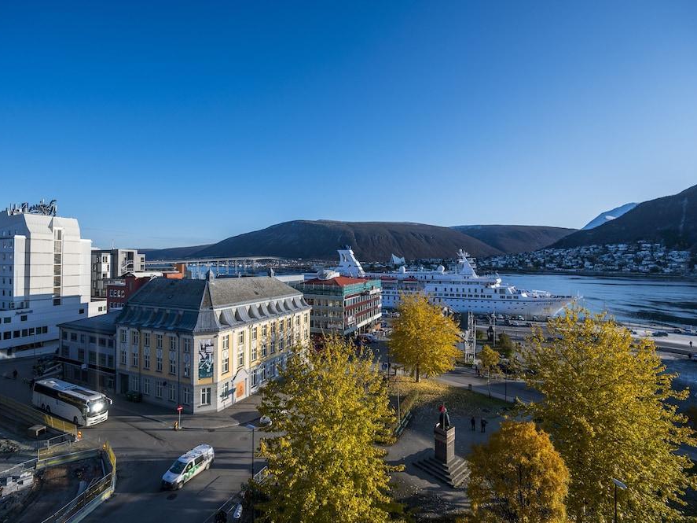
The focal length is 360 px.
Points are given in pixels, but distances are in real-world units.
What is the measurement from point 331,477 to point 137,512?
10876 mm

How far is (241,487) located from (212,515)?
6.38 ft

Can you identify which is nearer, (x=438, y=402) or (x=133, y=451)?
(x=133, y=451)

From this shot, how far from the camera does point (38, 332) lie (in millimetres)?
45855

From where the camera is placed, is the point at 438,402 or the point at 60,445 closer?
the point at 60,445

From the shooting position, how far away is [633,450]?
15.1 metres

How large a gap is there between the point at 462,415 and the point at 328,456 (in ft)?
63.8

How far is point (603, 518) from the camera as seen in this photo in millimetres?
14042

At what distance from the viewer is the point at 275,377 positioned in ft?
119

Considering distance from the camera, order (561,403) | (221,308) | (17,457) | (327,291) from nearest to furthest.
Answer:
(561,403), (17,457), (221,308), (327,291)

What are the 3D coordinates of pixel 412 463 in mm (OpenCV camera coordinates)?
(3813, 12152, 21961)

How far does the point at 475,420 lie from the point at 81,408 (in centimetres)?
2946

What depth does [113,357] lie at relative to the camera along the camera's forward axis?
32902mm

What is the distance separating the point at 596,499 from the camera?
14822 mm

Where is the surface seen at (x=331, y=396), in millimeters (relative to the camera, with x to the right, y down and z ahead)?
(-715, 5616, 14989)

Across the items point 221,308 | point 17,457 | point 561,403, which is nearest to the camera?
point 561,403

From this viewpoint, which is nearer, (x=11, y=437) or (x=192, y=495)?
(x=192, y=495)

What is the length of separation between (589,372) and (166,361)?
28648 millimetres

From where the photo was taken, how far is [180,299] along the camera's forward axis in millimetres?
30953

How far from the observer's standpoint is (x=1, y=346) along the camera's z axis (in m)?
41.7

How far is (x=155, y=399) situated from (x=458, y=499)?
79.5ft

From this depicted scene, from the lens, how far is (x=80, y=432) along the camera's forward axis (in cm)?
2445

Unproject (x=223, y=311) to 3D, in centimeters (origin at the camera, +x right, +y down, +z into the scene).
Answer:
(-1074, 436, 3059)
